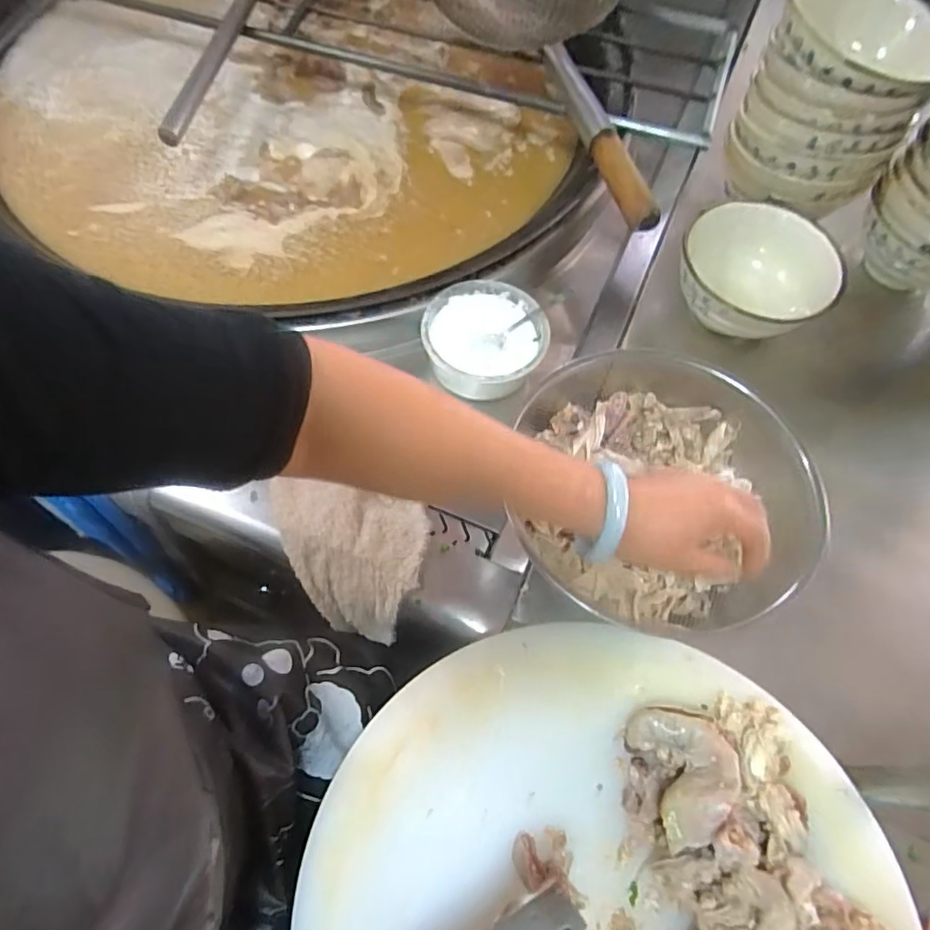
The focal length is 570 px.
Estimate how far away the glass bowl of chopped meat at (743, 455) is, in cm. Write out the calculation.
Edges: (515, 524), (830, 524)
Physical size ≈ 28.8 cm
Apparent size = 830 - 515 = 315 px
Depth = focal length × physical size / apparent size = 570 × 28.8 / 315 = 52.1 cm
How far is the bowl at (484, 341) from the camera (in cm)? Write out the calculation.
Edges: (421, 341), (549, 341)
Physical size ≈ 14.6 cm
Apparent size = 549 - 421 = 128 px
Depth = focal length × physical size / apparent size = 570 × 14.6 / 128 = 65.0 cm
